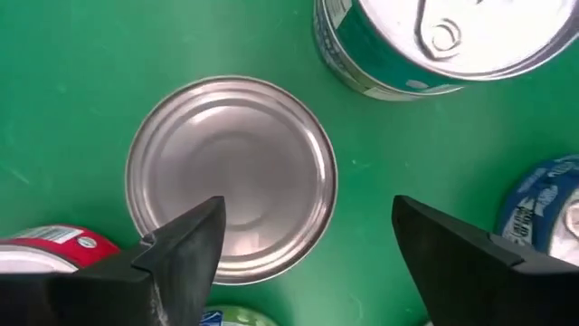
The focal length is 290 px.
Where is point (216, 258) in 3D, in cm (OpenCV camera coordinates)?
(-2.3, 3.1, 9.5)

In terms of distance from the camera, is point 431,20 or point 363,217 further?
point 363,217

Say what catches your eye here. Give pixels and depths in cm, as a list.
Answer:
- plain silver tin (232, 177): 13.6 cm

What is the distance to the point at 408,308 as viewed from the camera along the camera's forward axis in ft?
0.542

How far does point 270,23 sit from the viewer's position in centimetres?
14.7

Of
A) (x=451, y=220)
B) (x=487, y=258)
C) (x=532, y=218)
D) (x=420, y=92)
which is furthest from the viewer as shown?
(x=532, y=218)

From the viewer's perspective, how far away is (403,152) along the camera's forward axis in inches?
6.15

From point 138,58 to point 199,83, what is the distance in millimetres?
49

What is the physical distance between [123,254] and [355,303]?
13.7cm

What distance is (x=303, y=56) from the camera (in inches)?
5.88

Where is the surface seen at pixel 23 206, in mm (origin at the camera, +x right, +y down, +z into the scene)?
(-136, 24, 149)

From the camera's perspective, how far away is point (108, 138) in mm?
148

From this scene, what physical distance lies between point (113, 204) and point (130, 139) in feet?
0.115

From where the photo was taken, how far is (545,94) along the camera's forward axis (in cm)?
15.8

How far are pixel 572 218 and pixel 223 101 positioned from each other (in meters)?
0.165

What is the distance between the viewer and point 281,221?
13.5 centimetres

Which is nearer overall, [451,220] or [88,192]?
[451,220]

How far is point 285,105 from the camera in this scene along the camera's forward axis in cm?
12.4
